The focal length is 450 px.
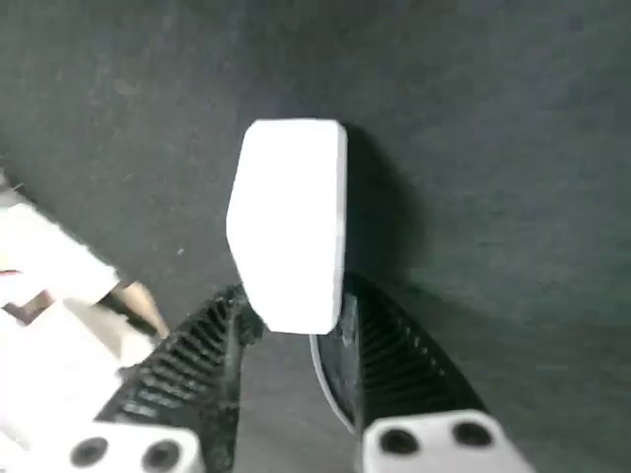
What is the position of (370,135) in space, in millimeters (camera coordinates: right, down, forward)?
(13, -21, 99)

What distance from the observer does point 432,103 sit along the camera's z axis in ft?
0.289

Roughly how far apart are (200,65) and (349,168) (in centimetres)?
4.4

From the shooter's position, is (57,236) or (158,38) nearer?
(158,38)

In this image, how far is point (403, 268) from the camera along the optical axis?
11.8 cm

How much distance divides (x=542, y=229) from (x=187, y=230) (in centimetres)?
10.9

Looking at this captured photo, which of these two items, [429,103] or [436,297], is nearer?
[429,103]

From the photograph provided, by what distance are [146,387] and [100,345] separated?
13.9 cm

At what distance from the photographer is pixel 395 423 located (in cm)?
7.7

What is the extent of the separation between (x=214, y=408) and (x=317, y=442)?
148mm

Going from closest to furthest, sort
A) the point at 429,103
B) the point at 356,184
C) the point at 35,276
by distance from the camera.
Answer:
the point at 429,103, the point at 356,184, the point at 35,276

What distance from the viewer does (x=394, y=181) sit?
103 millimetres

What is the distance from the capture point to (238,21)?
0.096 m

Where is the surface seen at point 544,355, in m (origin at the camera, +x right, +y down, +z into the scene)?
(0.060, 0.032, 0.114)

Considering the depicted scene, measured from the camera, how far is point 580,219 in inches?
3.48

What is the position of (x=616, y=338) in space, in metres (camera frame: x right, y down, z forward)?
(0.069, 0.024, 0.101)

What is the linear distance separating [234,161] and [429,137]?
0.055 meters

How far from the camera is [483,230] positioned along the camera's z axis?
3.94 inches

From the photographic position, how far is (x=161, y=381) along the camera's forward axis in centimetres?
9.0

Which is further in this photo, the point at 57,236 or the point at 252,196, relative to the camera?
the point at 57,236

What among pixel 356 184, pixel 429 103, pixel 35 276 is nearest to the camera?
pixel 429 103

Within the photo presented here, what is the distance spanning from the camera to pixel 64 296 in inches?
7.97
